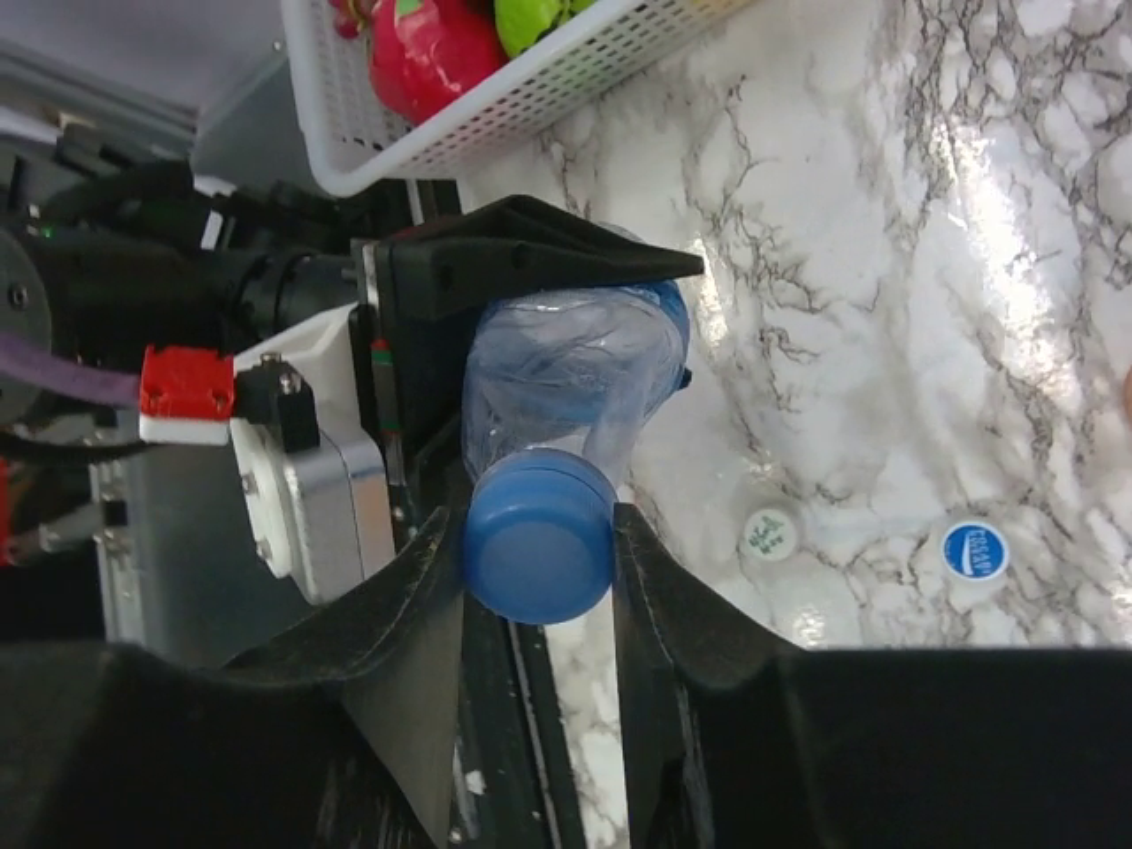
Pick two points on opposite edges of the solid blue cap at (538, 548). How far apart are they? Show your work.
Real size ≈ 3.7 cm
Edge pixels: (537, 625), (541, 448)
Apparent size = √((541 − 537)² + (625 − 448)²) = 177 px
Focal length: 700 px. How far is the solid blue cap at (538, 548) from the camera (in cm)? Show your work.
Depth = focal length × real size / apparent size = 700 × 3.7 / 177 = 14.6 cm
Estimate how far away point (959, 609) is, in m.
0.337
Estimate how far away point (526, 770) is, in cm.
47.7
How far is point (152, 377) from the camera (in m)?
0.148
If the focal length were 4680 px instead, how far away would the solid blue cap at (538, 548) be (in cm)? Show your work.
Depth = focal length × real size / apparent size = 4680 × 3.7 / 177 = 97.8 cm
